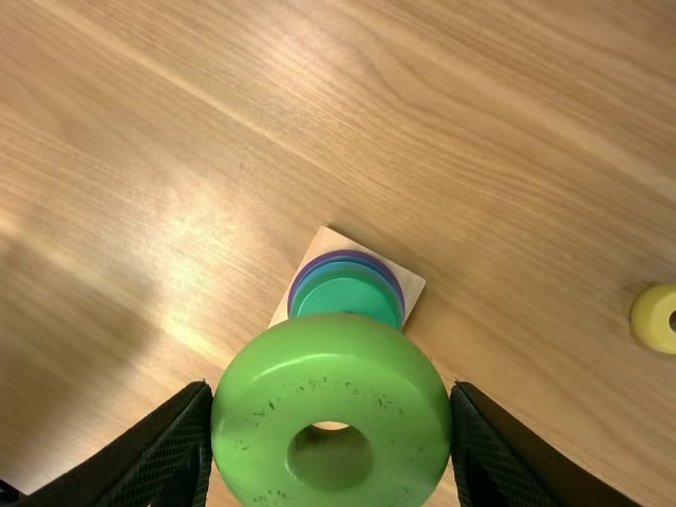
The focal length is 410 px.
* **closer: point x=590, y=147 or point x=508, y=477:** point x=508, y=477
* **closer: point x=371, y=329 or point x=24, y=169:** point x=371, y=329
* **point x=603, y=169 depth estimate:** 29.3 centimetres
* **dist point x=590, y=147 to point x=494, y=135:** 6.9 centimetres
